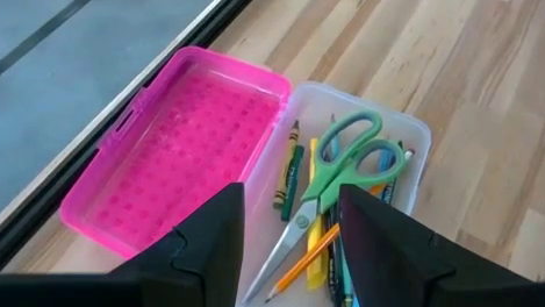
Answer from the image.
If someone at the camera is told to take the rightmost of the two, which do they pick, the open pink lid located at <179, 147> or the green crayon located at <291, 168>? The green crayon.
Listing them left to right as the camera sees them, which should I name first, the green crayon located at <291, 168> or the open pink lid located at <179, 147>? The open pink lid.
